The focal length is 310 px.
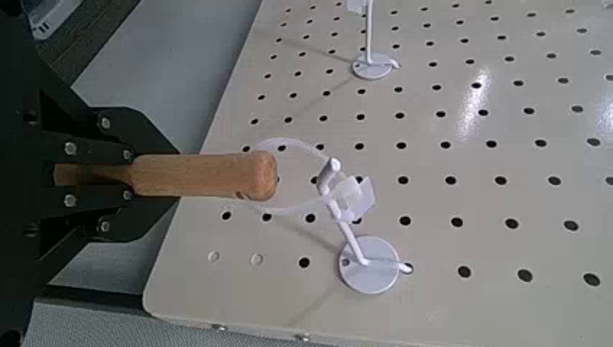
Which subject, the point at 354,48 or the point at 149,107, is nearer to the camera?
the point at 354,48

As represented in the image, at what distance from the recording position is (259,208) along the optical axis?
0.208 metres

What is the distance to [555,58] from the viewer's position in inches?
9.38

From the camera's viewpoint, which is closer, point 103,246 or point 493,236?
point 493,236

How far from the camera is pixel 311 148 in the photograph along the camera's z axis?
0.226 meters

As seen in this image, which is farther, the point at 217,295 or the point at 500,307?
the point at 217,295

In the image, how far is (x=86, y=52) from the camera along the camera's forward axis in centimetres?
43.4

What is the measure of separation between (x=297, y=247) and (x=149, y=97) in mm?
275

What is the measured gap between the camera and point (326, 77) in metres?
0.274

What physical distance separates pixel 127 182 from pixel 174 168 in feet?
0.059

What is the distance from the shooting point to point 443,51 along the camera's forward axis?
266 mm

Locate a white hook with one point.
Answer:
(344, 217)

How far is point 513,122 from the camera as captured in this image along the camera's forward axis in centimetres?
21.2

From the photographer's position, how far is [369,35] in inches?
9.50

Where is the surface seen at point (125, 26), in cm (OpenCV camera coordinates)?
(-28.1, -23.0, 47.7)

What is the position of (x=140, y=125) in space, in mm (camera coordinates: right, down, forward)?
(-62, -19, 115)

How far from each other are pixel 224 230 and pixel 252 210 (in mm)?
22

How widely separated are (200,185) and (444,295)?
133mm
